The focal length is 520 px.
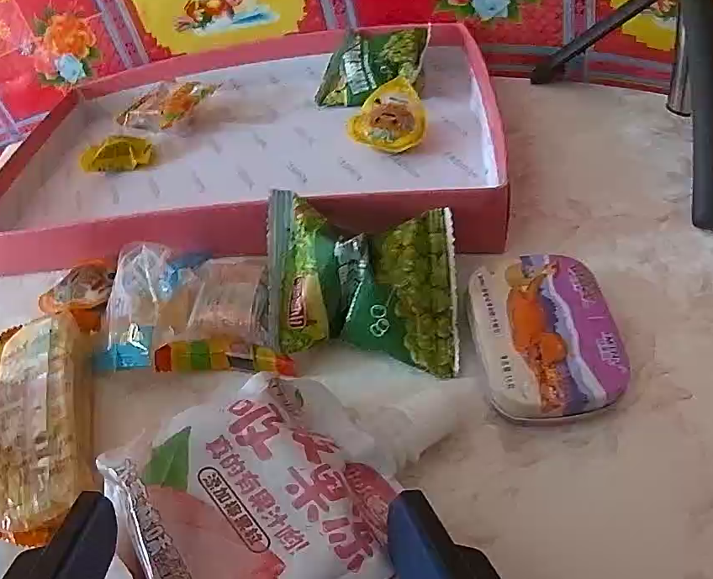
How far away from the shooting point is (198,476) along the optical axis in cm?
11.8

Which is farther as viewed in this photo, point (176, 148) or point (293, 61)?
point (293, 61)

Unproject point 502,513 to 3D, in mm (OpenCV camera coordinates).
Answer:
(44, 62, 134)

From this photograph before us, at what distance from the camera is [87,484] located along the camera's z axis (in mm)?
140

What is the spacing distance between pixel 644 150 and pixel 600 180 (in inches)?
1.87

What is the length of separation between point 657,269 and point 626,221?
0.029 meters

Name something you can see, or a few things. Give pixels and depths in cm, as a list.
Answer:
- pink pouch (254, 516): 11.2 cm

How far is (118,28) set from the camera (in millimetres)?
299

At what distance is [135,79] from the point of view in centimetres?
32.4

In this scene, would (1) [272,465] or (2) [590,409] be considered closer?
(1) [272,465]

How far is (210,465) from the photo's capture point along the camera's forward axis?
12.0 centimetres

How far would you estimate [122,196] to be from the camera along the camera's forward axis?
26.2 cm

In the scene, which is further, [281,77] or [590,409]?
[281,77]

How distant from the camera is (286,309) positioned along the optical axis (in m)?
0.166

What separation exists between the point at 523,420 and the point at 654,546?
0.193ft

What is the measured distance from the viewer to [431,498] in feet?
0.457

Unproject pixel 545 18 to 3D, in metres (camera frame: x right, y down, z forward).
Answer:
(0.122, -0.167, 0.272)

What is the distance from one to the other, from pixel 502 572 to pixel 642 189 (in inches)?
7.36
